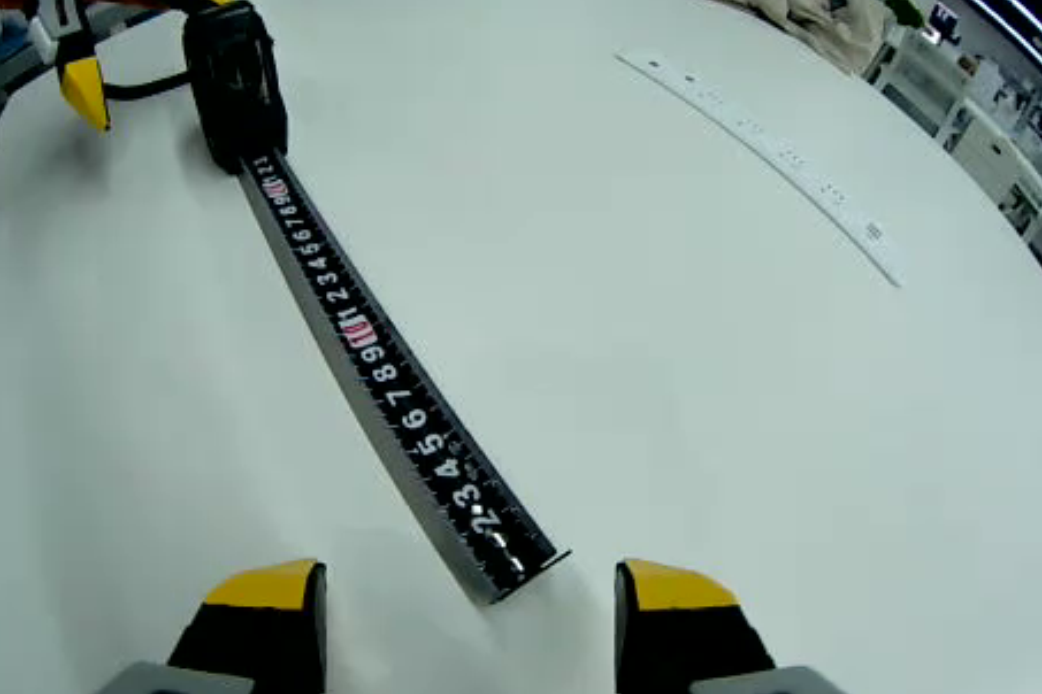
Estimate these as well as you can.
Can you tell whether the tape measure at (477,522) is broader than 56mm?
No
